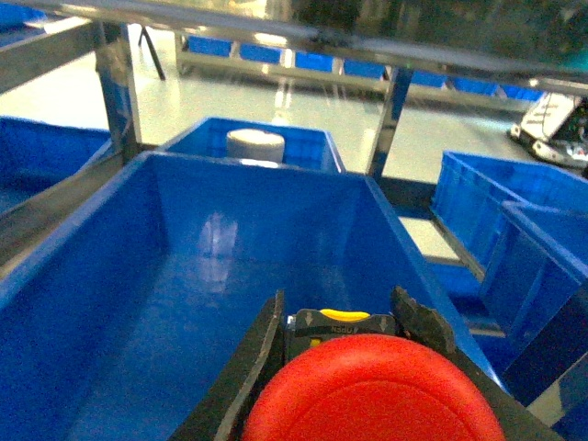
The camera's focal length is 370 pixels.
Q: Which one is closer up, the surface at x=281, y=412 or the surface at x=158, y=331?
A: The surface at x=281, y=412.
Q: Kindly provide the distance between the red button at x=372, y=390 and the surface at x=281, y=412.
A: 1.8 cm.
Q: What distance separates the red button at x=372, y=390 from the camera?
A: 6.1 cm.
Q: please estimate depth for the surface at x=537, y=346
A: 30.9 cm.
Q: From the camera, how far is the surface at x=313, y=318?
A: 9.1 cm.
